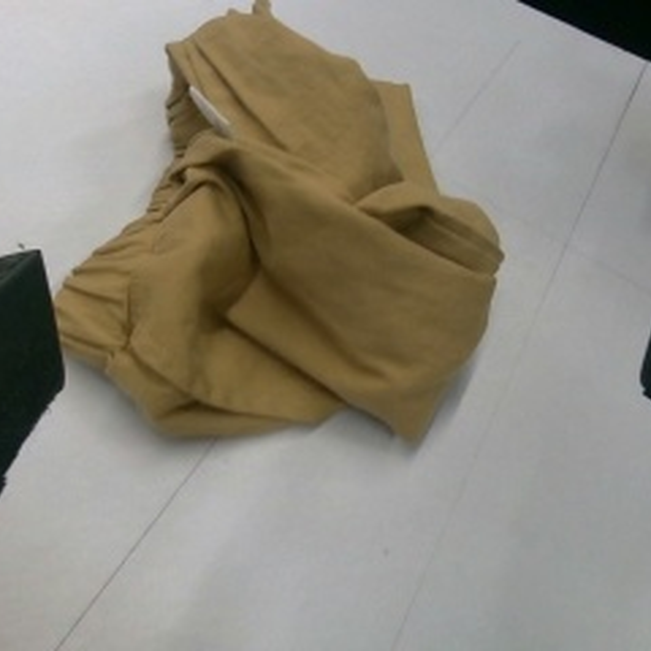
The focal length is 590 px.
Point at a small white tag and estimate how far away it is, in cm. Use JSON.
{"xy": [221, 123], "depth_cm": 22.1}
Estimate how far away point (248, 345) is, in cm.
24.1
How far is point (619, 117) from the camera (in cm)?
41.7
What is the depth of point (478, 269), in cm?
22.3
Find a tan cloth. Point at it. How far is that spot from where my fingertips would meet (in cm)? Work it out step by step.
Where the fingertips would meet: pixel (340, 300), depth ≈ 10.8 cm
Tan cloth: pixel (283, 299), depth ≈ 23.9 cm
Ahead = object depth - fingertip depth = 23.9 - 10.8 = 13.1 cm
Right of the fingertips ≈ -1.7 cm
Down from the fingertips ≈ -0.6 cm
Distance = sqrt(ahead^2 + right^2 + down^2) = sqrt(13.1^2 + (-1.7)^2 + (-0.6)^2) = 13.2 cm
